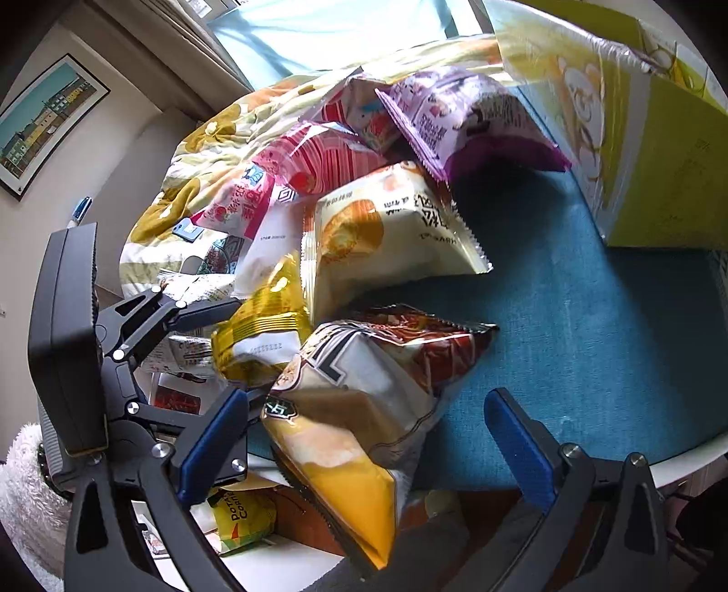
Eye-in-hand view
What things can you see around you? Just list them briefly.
Snack packets, blue table, green box, patterned bedding, framed picture, curtain

how far is it the brown-and-yellow chip bag near (364, 410) to the point near (568, 342)
(in centimeters) Round it.
12

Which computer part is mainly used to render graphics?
The graphics card (GPU)

The spot at pixel (515, 337) is how far from the spot at pixel (193, 297)? (in centimeters) Round it.
24

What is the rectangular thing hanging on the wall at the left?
It is a framed picture of buildings.

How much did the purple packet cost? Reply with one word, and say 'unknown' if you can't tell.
Unknown

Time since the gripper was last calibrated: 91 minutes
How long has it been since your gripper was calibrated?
91 minutes

